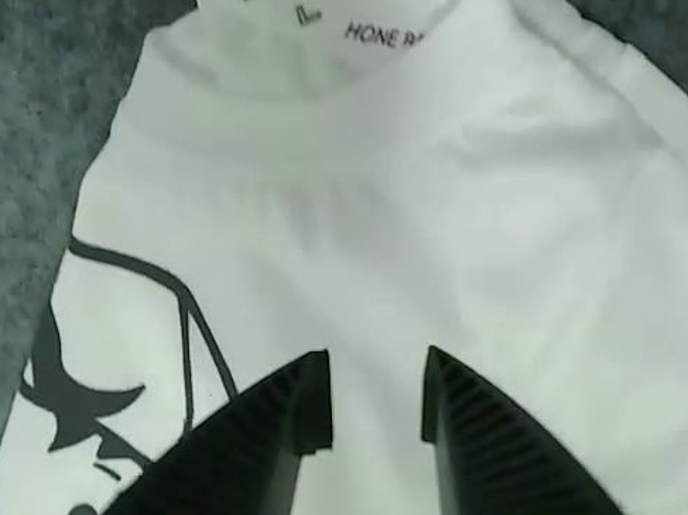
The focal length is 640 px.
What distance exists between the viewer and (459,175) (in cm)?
17.5

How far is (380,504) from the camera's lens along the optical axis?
0.649 feet

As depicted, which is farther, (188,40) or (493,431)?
(188,40)

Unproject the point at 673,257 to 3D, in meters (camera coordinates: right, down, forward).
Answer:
(0.090, 0.000, 0.172)

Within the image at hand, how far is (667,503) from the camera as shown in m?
0.19

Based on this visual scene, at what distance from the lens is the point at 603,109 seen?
0.17 m

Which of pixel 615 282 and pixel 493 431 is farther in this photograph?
pixel 615 282

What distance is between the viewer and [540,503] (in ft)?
0.28

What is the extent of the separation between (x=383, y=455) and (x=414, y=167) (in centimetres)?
8.8

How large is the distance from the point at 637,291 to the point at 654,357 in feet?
0.07

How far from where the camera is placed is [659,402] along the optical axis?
0.18m

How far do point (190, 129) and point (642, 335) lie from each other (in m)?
0.14

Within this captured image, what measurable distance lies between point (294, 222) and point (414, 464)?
8.2 cm

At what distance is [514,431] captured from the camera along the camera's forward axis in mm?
104

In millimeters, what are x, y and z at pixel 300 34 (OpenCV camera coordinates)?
(-12, -60, 173)

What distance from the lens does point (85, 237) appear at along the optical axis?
0.631 ft

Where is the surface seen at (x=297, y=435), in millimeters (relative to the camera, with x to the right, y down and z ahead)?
(-8, 32, 116)

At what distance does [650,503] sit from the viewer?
18.7cm

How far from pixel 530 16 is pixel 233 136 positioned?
8.6 cm

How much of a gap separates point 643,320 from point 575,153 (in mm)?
51
